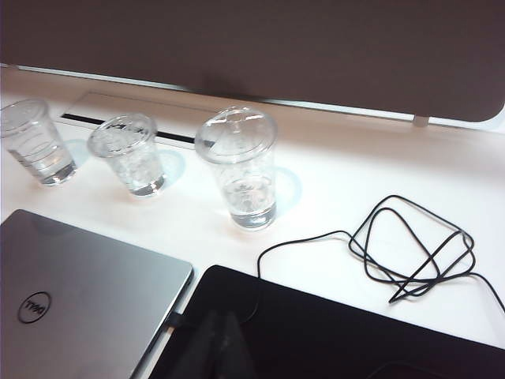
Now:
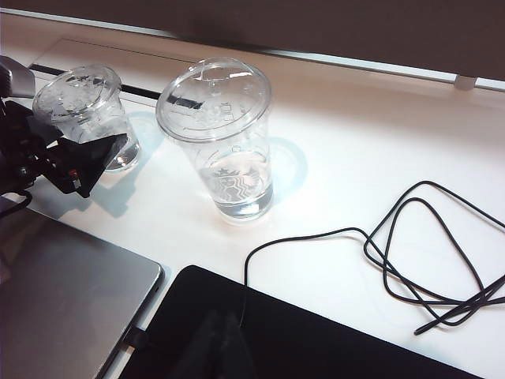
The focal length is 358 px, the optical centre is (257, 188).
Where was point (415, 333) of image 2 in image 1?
[388, 303]
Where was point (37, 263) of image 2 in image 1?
[90, 268]
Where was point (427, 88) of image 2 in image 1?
[392, 126]
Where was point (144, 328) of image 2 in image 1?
[181, 313]
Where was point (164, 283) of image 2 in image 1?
[194, 278]
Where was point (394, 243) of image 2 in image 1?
[371, 241]
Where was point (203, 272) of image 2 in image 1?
[224, 269]
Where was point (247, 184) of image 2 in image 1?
[259, 197]
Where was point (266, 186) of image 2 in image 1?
[271, 203]
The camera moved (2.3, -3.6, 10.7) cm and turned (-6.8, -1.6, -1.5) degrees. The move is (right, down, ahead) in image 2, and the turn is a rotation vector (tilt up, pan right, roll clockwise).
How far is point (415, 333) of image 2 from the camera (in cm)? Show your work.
In image 1: (388, 303)
Lens distortion: small
Corrected for the turn = (388, 303) rotated by (6.8, 1.6, 1.5) degrees = (393, 262)
Shift in y = 262 − 333 = -71 px
Pixels from centre = 262 − 188 = 74 px
Depth = (focal length × move down − pixels from centre × move ahead) / shift = (358 × (-3.6) − 74 × 10.7) / (-71) = (-1288.8 − 791.8) / (-71) = -2080.6 / (-71) = 29.3 cm
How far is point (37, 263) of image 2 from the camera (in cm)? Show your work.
In image 1: (90, 268)
Lens distortion: small
Corrected for the turn = (90, 268) rotated by (6.8, 1.6, 1.5) degrees = (104, 220)
Shift in x = 104 − 37 = 67 px
Pixels from centre = 104 − 257 = -153 px
Depth = (focal length × move right − pixels from centre × move ahead) / shift = (358 × 2.3 − (-153) × 10.7) / 67 = (823.4 − (-1637.1)) / 67 = 2460.5 / 67 = 36.7 cm
